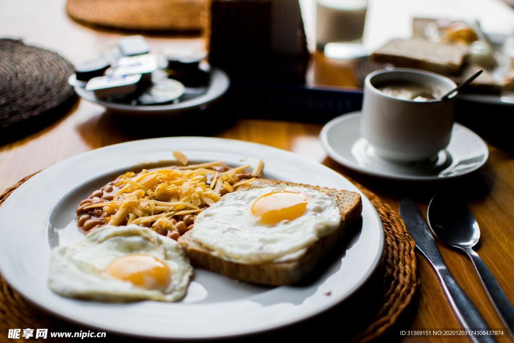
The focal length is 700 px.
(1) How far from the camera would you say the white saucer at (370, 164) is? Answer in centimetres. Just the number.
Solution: 60.9
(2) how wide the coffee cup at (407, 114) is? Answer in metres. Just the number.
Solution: 0.084
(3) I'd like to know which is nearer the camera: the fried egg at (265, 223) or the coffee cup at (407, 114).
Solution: fried egg
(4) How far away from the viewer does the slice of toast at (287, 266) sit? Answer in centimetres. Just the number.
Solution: 44.6
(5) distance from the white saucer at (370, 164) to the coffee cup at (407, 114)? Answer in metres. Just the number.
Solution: 0.057
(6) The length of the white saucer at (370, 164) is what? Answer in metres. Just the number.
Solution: 0.147
